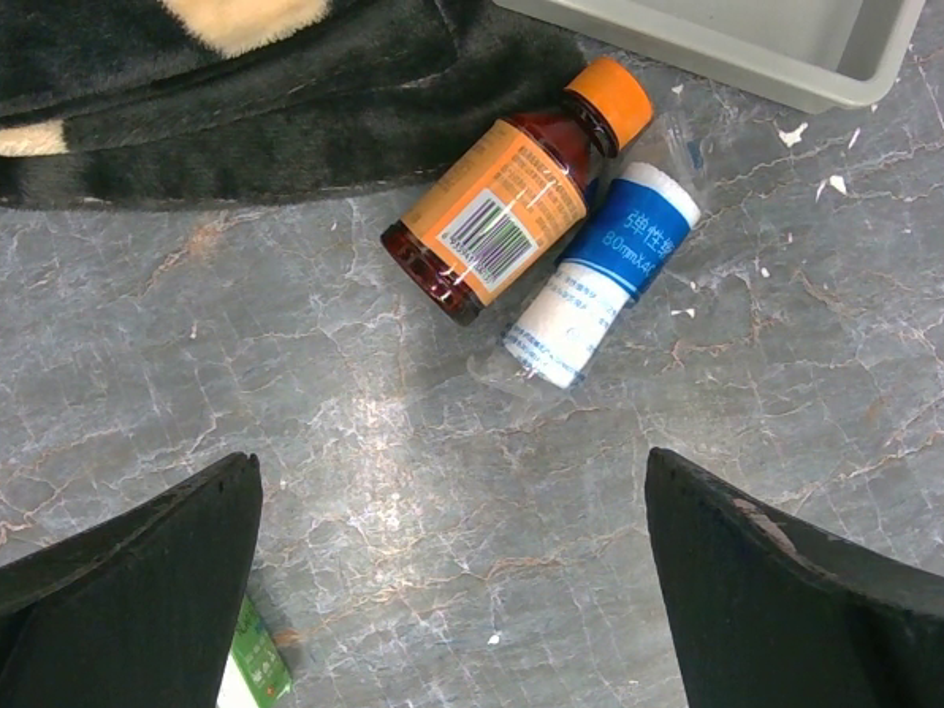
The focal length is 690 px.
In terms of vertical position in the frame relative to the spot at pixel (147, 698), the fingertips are further up.
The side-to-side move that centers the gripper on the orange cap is 5.1 cm to the right.
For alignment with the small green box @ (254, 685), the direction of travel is left.
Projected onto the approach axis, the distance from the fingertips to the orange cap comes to 13.8 cm.
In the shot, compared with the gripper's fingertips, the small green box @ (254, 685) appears lower.
